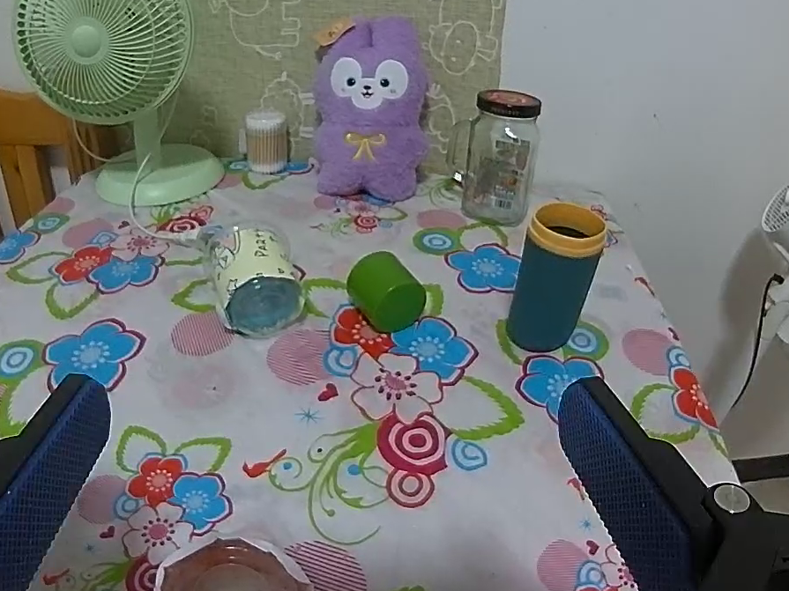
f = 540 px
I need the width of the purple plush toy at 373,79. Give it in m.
0.123 m

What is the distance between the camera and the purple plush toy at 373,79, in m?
0.617 m

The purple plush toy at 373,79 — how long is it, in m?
0.217 m

